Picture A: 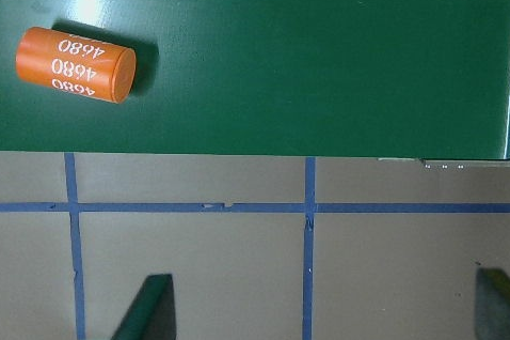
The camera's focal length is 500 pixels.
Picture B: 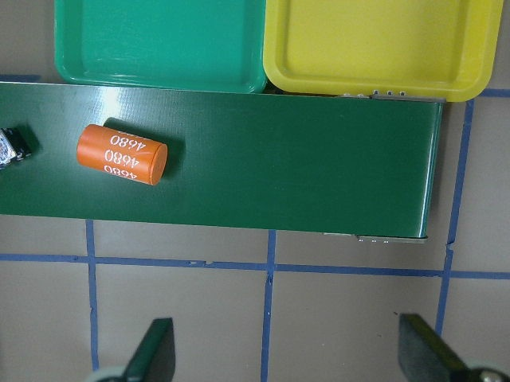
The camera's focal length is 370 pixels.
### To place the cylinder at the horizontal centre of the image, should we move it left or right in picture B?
right

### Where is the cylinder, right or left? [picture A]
left

